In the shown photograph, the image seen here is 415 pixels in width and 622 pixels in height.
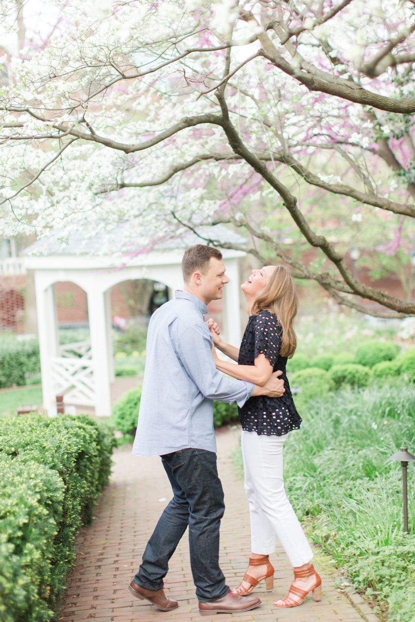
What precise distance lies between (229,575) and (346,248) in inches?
885

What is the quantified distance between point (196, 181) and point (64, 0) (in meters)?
3.00

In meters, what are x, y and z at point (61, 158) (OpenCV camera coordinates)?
(-1.09, -1.14, 4.85)

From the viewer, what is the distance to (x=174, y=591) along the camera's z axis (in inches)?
158

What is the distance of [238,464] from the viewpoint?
740cm

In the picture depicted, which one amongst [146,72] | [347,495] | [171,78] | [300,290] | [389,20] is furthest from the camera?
[300,290]

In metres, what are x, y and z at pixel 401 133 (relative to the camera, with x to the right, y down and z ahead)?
(1.87, -1.72, 6.23)

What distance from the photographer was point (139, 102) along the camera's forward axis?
6.07 meters

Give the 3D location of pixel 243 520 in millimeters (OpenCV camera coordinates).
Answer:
(305, 1755, 5492)

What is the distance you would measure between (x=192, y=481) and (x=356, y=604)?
1164 mm

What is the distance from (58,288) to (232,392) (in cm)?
2641

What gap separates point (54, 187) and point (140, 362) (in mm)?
13404

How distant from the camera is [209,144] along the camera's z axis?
255 inches

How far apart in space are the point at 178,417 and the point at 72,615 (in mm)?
1338

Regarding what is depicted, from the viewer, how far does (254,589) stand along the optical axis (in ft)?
12.8

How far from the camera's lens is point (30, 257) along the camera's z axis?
1256 cm

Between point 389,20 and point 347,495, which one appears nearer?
point 347,495

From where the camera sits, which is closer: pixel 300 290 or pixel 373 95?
pixel 373 95

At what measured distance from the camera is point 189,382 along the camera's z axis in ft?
11.3

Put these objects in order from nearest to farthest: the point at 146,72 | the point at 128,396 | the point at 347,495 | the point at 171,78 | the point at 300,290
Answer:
the point at 146,72, the point at 347,495, the point at 171,78, the point at 128,396, the point at 300,290

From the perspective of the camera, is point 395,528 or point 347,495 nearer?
point 395,528

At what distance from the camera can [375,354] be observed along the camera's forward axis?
465 inches

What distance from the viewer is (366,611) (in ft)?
11.5
